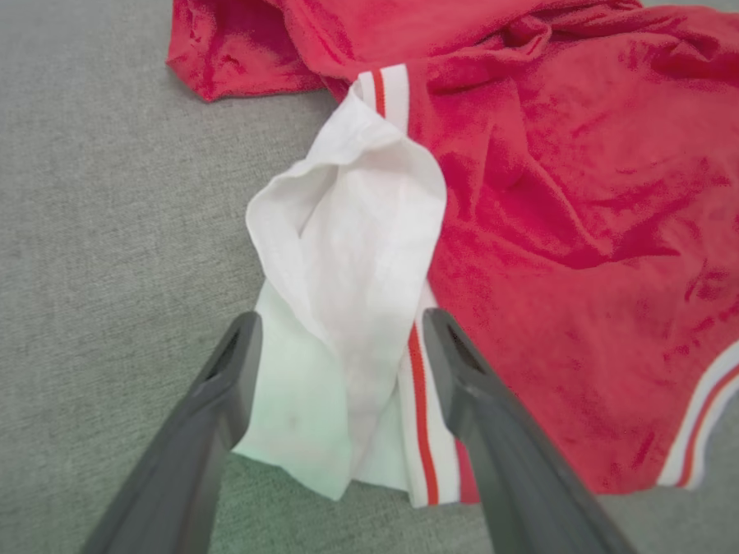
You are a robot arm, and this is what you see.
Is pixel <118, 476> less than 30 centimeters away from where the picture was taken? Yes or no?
Yes
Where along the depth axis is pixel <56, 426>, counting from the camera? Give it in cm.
Approx. 12.8 centimeters
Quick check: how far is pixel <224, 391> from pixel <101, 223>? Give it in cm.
Approx. 12.8 centimeters
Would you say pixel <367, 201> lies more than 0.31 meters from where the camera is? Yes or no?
No
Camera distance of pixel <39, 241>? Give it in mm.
Approx. 153 millimeters
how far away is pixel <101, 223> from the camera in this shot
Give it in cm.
Approx. 15.9 centimeters
